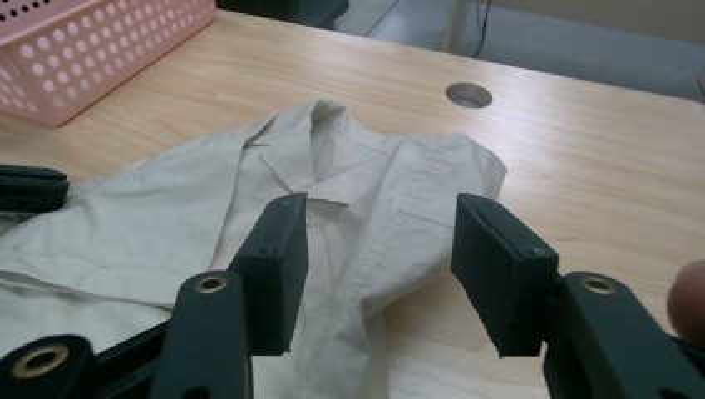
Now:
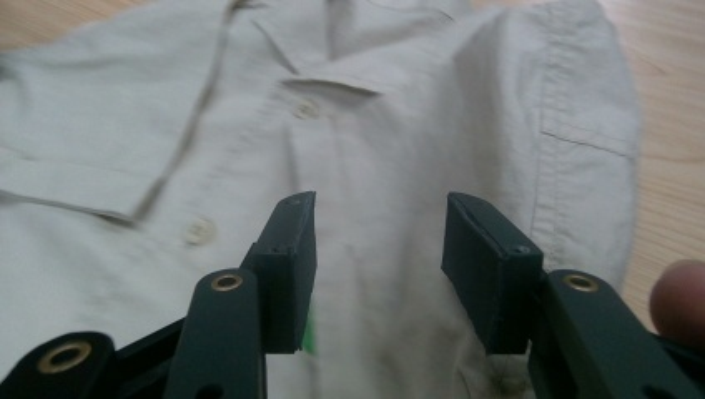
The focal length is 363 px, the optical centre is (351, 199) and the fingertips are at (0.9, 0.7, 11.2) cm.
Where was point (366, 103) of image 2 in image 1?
[341, 213]
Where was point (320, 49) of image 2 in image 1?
[308, 175]
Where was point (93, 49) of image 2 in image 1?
[144, 181]
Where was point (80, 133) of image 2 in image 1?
[140, 246]
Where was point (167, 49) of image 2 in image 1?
[199, 179]
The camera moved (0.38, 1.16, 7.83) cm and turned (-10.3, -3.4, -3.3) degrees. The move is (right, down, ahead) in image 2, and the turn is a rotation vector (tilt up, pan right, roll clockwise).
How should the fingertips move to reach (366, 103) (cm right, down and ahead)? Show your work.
Match in image 1: (341, 213)
Lens distortion: small
Without the rotation = (341, 213) rotated by (10.3, 3.4, 3.3) degrees = (364, 147)
Parallax in y = 147 - 103 = 44 px
Pixels from centre = 147 - 199 = -52 px
Depth = (focal length × move down - pixels from centre × move ahead) / parallax = (363 × 1.16 - (-52) × 7.83) / 44 = (421.08 - (-407.16)) / 44 = 828.24 / 44 = 18.8 cm
Right of the camera = (x - centre x) × depth / focal length = (366 - 351) × 18.8 / 363 = 0.8 cm
Down from the camera = (y - centre y) × depth / focal length = (103 - 199) × 18.8 / 363 = -5.0 cm
From the fingertips = (right, down, depth) - fingertips = (0.8, -5.0, 18.8) - (0.9, 0.7, 11.2) = (-0.1, -5.7, 7.6) cm
Between the fingers? no
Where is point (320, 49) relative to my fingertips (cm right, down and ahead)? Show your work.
Match in image 1: (308, 175)
Lens distortion: small
Without the rotation = (308, 175) rotated by (10.3, 3.4, 3.3) degrees = (332, 106)
Parallax in y = 106 - 49 = 57 px
Pixels from centre = 106 - 199 = -93 px
Depth = (focal length × move down - pixels from centre × move ahead) / parallax = (363 × 1.16 - (-93) × 7.83) / 57 = (421.08 - (-728.19)) / 57 = 1149.27 / 57 = 20.2 cm
Right of the camera = (x - centre x) × depth / focal length = (320 - 351) × 20.2 / 363 = -1.7 cm
Down from the camera = (y - centre y) × depth / focal length = (49 - 199) × 20.2 / 363 = -8.3 cm
From the fingertips = (right, down, depth) - fingertips = (-1.7, -8.3, 20.2) - (0.9, 0.7, 11.2) = (-2.6, -9.0, 9.0) cm
Between the fingers? no
